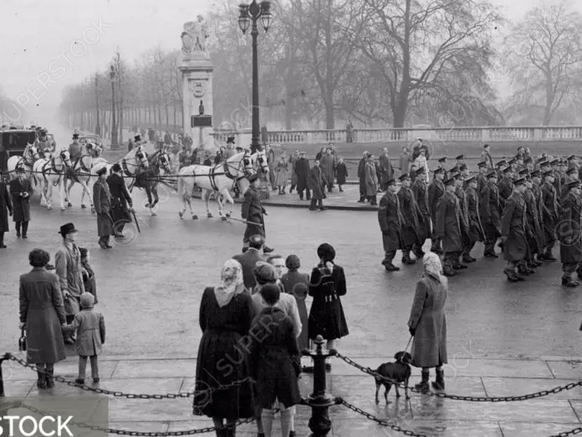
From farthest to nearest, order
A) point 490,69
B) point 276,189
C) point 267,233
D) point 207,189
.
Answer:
1. point 490,69
2. point 276,189
3. point 207,189
4. point 267,233

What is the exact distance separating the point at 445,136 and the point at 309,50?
10.4m

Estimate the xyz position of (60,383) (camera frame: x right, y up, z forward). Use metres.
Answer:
(-2.35, -1.68, 10.29)

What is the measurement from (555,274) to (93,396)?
383 inches

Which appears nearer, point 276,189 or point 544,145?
point 276,189

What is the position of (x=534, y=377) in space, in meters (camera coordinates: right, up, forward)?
(2.49, -1.63, 10.44)

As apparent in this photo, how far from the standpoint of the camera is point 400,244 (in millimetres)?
17909

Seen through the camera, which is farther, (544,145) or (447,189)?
(544,145)

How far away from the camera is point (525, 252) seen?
648 inches

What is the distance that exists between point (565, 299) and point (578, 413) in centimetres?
591

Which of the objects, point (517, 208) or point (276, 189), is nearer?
point (517, 208)

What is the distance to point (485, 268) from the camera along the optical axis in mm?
17842

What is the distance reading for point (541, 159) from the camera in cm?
2112

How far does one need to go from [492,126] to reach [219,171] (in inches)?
1296

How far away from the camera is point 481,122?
57.3 m

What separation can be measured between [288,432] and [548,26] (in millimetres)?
73002

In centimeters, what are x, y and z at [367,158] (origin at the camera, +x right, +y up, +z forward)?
(224, 176, 2994)

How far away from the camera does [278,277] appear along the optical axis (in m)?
8.79

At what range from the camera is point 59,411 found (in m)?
9.16

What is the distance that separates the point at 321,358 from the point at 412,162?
25.8m

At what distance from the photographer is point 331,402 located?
8.29 meters

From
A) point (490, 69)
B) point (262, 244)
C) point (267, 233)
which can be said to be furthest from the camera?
point (490, 69)

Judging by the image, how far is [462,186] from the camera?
58.4ft
